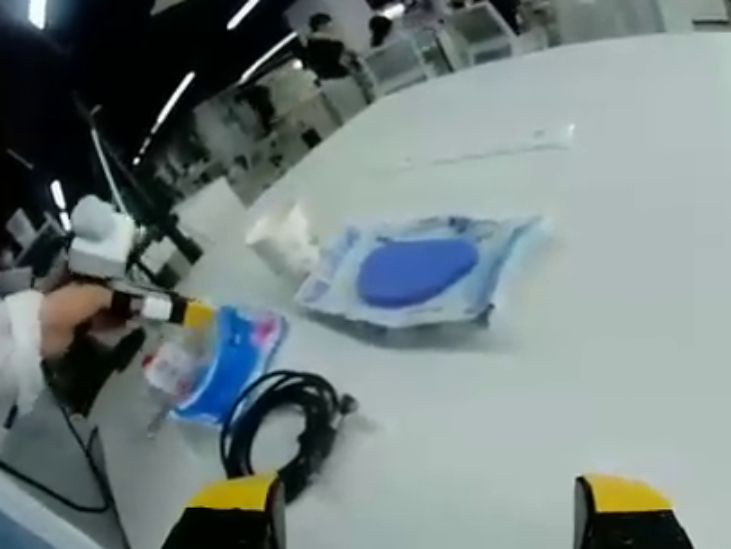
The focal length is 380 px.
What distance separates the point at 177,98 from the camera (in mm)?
4608

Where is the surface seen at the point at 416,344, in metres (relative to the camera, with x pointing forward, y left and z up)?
(0.255, -0.035, -0.048)

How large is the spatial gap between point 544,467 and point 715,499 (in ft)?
0.278

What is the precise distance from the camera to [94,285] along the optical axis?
0.961 ft

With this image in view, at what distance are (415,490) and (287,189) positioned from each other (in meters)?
0.747

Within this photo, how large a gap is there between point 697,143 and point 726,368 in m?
0.249

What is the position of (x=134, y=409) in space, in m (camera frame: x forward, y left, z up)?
(0.463, 0.350, -0.185)

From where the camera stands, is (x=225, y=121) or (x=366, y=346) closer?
(x=366, y=346)

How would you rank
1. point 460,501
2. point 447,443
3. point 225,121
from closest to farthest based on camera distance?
point 460,501 → point 447,443 → point 225,121

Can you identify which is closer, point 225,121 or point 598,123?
point 598,123

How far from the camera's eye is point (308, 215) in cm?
59.4

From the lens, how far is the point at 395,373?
0.804 ft

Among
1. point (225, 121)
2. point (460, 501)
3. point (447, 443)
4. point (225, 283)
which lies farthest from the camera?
point (225, 121)

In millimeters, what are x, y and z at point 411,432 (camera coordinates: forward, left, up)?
(203, -25, -90)

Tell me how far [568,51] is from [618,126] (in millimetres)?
531

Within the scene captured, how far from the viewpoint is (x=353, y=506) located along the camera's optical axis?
0.184 m

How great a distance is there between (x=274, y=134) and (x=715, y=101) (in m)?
5.225

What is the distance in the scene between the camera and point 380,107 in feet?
3.487

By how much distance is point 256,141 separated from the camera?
16.993ft

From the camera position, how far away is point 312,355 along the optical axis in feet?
1.020

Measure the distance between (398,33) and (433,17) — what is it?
595 millimetres

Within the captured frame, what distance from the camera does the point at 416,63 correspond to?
2802mm

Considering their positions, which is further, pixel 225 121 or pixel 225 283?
pixel 225 121
